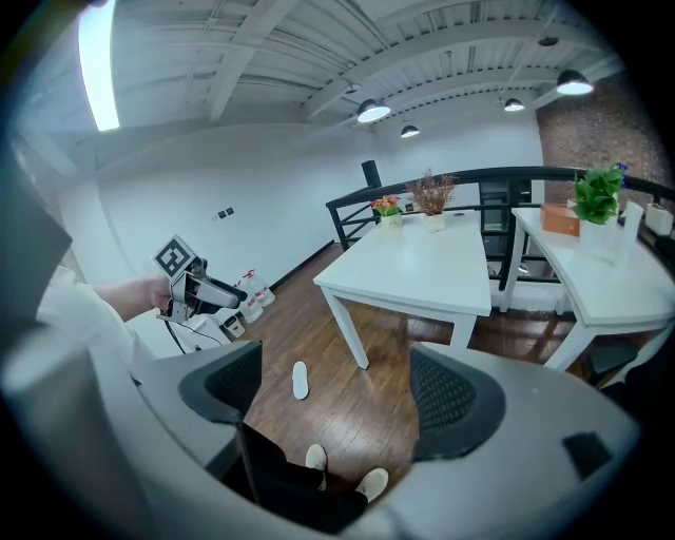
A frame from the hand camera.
(1) So how far is the single white slipper at pixel (300, 380) from the spot at pixel (233, 246)?
Solution: 6.6 feet
(2) Figure out whether the single white slipper at pixel (300, 380) or the white table at pixel (422, 269) is nearer the camera.
Solution: The white table
(3) Compared to the spot at pixel (469, 325), how much farther from the lens is the spot at pixel (426, 326)?
Solution: 2.6 feet
